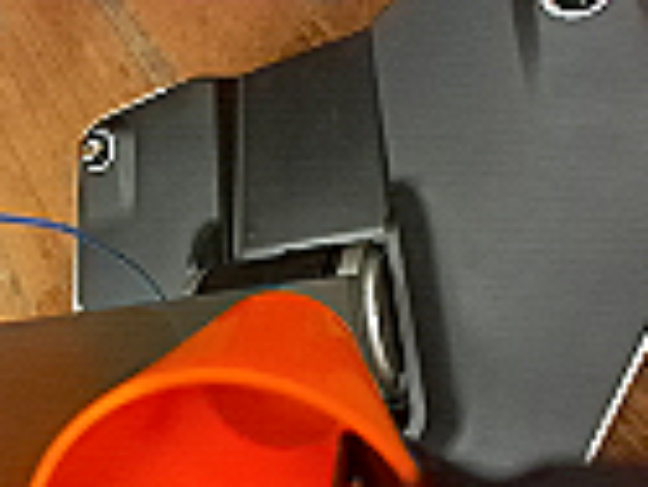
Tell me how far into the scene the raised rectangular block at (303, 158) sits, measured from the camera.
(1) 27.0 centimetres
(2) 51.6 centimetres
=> (2) 51.6 centimetres
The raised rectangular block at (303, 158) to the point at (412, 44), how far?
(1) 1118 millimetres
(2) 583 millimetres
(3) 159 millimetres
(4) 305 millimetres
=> (3) 159 millimetres
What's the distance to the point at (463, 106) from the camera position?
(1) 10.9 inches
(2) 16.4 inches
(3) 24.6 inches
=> (2) 16.4 inches
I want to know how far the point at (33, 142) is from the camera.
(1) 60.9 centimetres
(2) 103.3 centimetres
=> (2) 103.3 centimetres
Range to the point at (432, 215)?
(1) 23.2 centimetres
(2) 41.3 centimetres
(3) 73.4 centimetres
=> (2) 41.3 centimetres
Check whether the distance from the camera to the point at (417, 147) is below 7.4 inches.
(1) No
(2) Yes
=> (1) No
